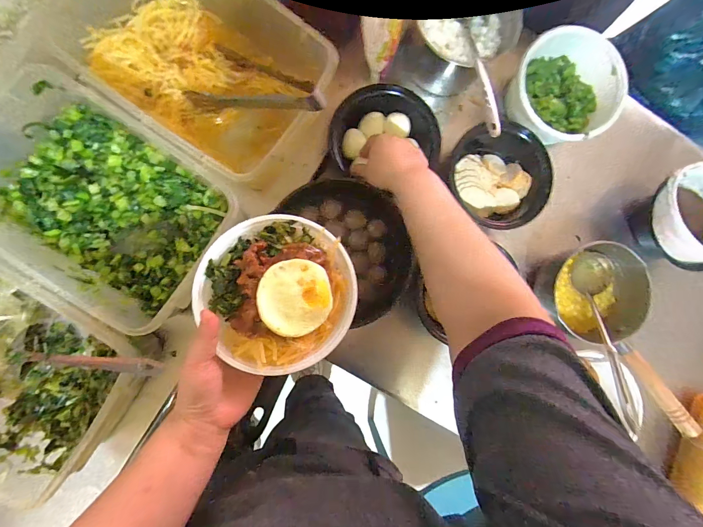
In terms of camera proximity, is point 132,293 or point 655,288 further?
point 655,288

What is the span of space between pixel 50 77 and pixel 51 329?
32.4cm

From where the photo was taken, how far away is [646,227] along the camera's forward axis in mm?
567

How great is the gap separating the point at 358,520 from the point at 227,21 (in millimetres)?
620

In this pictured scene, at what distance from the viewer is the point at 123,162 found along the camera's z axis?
44.4 cm

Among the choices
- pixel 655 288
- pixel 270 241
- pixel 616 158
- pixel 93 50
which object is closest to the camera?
pixel 270 241

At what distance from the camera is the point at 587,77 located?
0.57 m

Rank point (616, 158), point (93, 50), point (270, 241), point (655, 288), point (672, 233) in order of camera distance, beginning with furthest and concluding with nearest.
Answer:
point (655, 288)
point (616, 158)
point (672, 233)
point (93, 50)
point (270, 241)

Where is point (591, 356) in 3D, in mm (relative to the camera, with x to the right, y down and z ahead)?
(364, 141, 501)

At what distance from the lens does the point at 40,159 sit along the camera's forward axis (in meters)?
0.43

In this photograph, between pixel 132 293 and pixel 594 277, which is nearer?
pixel 132 293

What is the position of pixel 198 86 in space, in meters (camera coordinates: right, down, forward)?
(-0.216, -0.251, 0.468)

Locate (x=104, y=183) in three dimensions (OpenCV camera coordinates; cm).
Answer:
(-33.1, -10.7, 44.2)

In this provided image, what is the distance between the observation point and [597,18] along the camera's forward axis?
58.9 cm

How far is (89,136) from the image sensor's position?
17.07 inches

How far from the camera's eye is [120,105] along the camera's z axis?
1.253ft

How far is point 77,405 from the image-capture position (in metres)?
0.44

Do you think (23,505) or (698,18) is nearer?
(23,505)

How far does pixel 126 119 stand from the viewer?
39.0 centimetres

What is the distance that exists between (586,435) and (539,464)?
33 mm

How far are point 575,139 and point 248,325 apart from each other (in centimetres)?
55.5

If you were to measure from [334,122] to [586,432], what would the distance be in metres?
0.46

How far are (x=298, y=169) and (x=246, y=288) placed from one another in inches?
9.46
